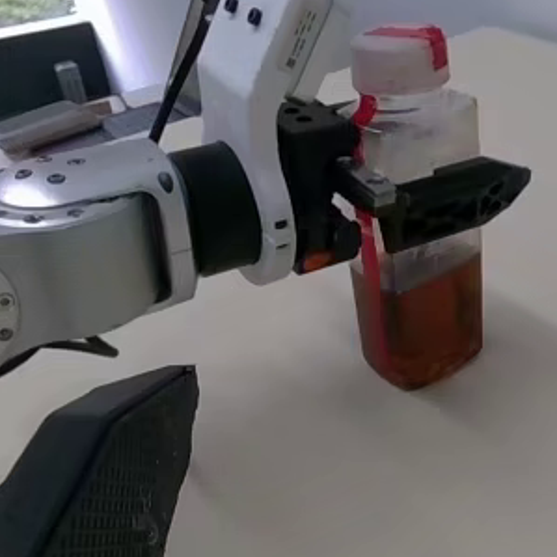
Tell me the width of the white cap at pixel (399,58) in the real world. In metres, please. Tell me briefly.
The white cap at pixel (399,58) is approximately 0.038 metres in width.
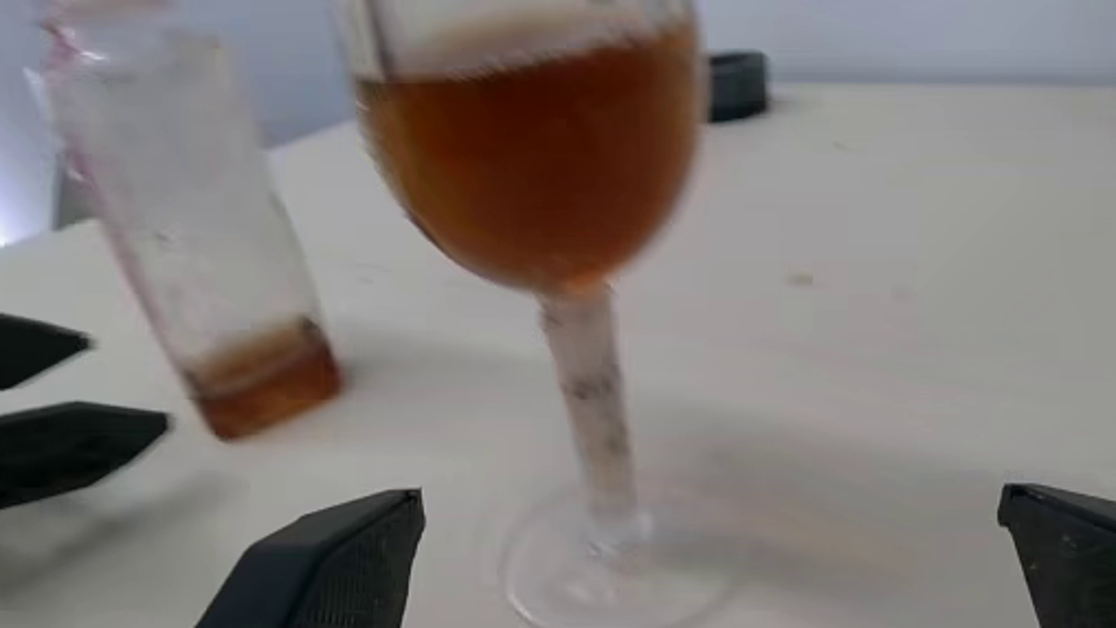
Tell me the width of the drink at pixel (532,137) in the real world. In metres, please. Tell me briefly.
The drink at pixel (532,137) is approximately 0.060 metres in width.
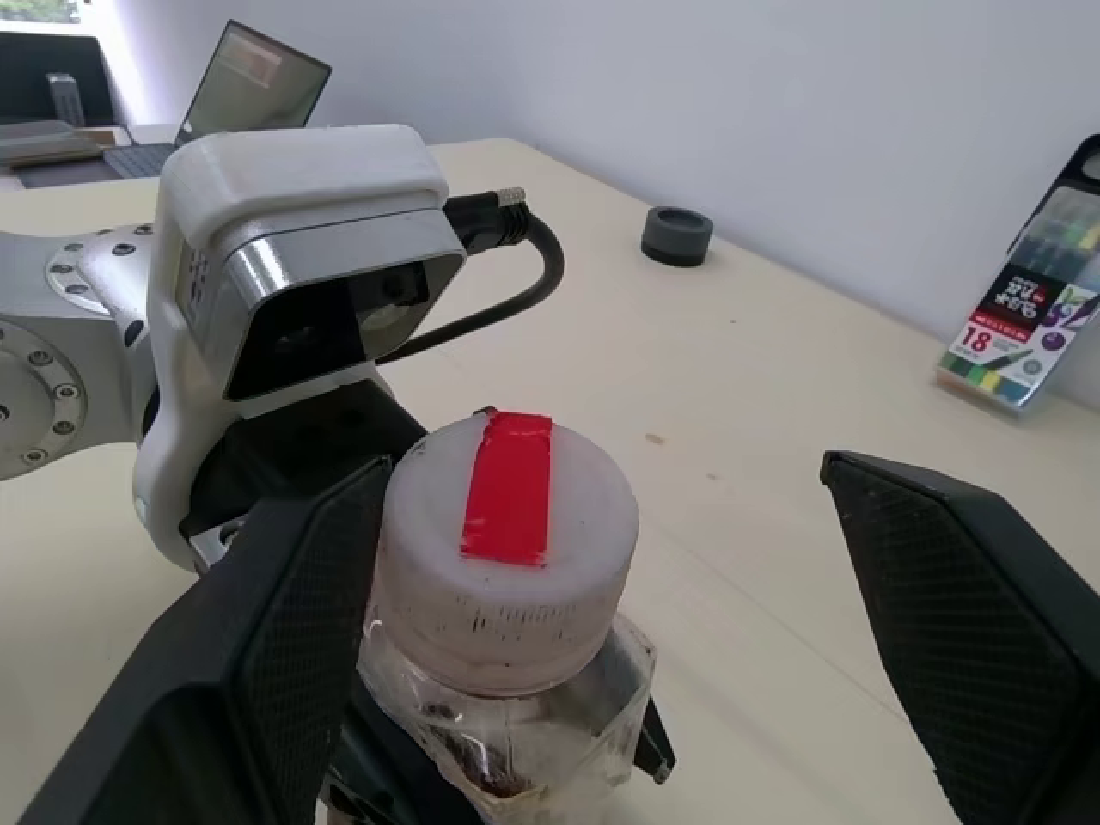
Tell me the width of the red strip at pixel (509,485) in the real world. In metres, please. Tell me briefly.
The red strip at pixel (509,485) is approximately 0.012 metres in width.
